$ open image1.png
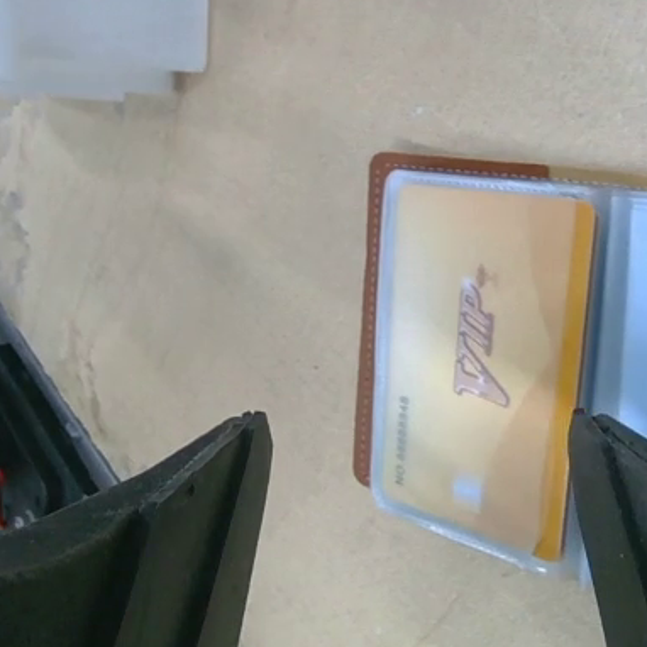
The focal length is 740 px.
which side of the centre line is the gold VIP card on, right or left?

right

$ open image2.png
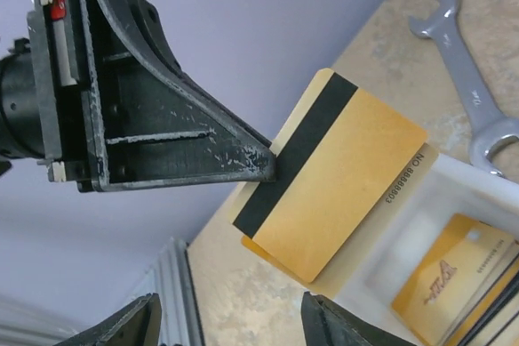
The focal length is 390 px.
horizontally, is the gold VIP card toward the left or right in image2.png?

right

